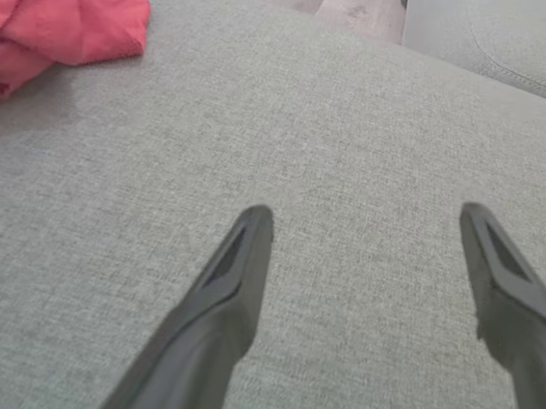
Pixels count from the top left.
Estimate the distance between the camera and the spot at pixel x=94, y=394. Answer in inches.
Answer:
5.6
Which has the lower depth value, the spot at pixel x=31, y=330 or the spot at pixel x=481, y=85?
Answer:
spot at pixel x=31, y=330
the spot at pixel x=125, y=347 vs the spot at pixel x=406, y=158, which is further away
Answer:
spot at pixel x=406, y=158
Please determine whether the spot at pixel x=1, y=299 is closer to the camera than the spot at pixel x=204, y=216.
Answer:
Yes.
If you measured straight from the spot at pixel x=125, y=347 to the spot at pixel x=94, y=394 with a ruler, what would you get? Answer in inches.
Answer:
0.6
